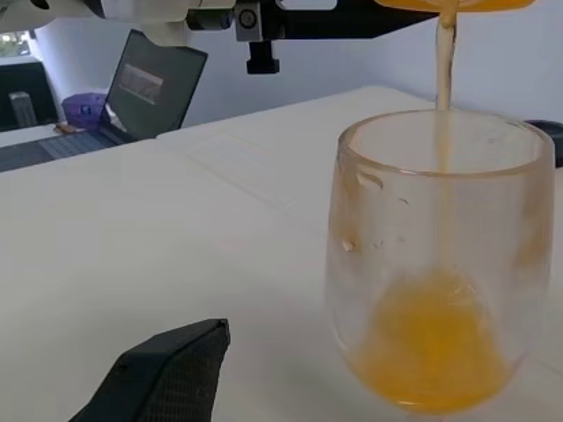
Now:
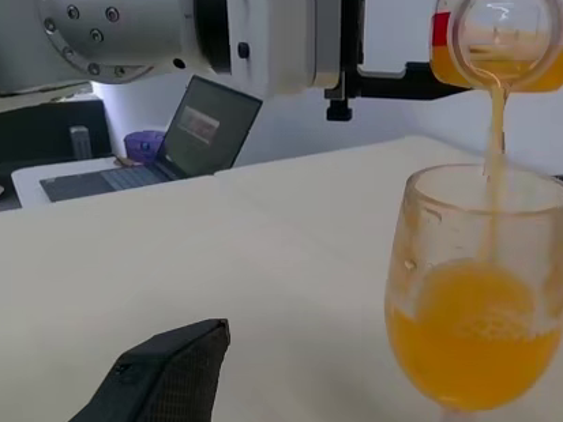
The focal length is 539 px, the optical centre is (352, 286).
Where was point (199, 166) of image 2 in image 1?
[147, 130]
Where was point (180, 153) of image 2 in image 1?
[126, 116]
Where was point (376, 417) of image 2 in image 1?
[337, 405]
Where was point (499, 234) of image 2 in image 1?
[458, 202]
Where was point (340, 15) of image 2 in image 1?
out of view
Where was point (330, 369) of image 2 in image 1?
[285, 353]
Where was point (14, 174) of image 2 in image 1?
out of view
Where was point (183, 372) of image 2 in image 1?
on the gripper
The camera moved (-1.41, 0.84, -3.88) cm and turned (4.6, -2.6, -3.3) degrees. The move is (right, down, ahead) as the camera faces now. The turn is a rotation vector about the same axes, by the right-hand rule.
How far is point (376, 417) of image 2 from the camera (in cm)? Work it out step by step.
In image 1: (337, 405)
Lens distortion: small
Corrected for the turn = (337, 405) rotated by (-4.6, 2.6, 3.3) degrees = (353, 451)
Disparity in y = 451 - 417 = 34 px
Pixels from centre = 451 - 286 = 165 px
Depth = (focal length * move down - pixels from centre * move ahead) / disparity = (539 * 0.84 - 165 * (-3.88)) / 34 = (452.76 - (-640.2)) / 34 = 1092.96 / 34 = 32.1 cm
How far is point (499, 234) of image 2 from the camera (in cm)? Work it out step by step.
In image 1: (458, 202)
Lens distortion: small
Corrected for the turn = (458, 202) rotated by (-4.6, 2.6, 3.3) degrees = (486, 252)
Disparity in y = 252 - 234 = 18 px
Pixels from centre = 252 - 286 = -34 px
Depth = (focal length * move down - pixels from centre * move ahead) / disparity = (539 * 0.84 - (-34) * (-3.88)) / 18 = (452.76 - 131.92) / 18 = 320.84 / 18 = 17.8 cm
